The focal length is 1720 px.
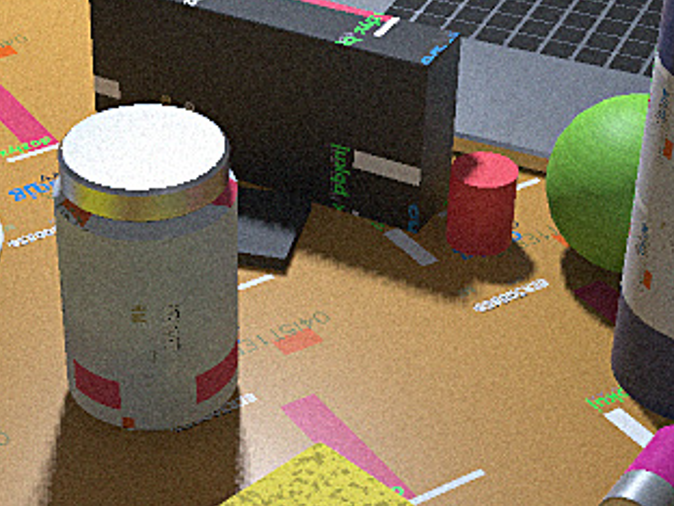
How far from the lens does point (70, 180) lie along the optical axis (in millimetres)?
644

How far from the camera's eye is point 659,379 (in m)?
0.713

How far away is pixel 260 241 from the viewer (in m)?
0.805

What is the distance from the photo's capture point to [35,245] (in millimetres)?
810

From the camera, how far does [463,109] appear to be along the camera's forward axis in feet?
2.957

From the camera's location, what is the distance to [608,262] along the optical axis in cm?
78.0

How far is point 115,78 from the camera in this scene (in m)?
0.866

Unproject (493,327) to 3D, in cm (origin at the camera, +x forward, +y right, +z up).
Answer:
(76.7, 6.9, -3.3)

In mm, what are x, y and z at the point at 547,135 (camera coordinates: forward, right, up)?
(881, 106, 60)

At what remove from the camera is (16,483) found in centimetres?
67.4

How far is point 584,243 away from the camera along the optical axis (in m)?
0.778
